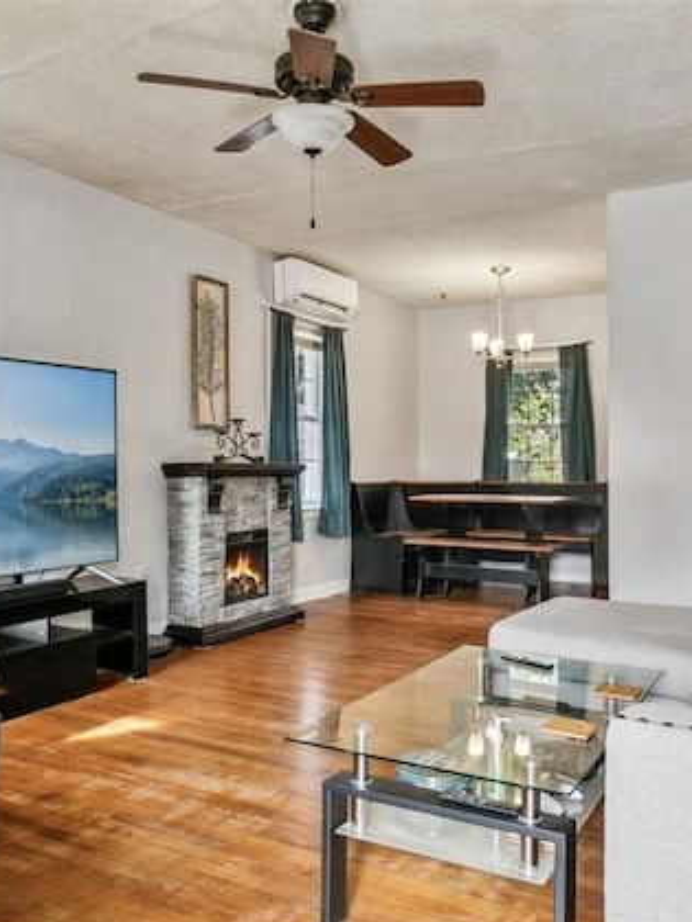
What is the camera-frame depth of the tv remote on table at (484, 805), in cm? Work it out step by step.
Edges: (438, 792), (520, 813)
Actual span across the view ≈ 19.4 cm
Apparent span = √((520 - 438)² + (813 - 792)²) = 85 px
Focal length ≈ 790 px
Depth = focal length · actual span / apparent span = 790 · 19.4 / 85 = 180.3 cm
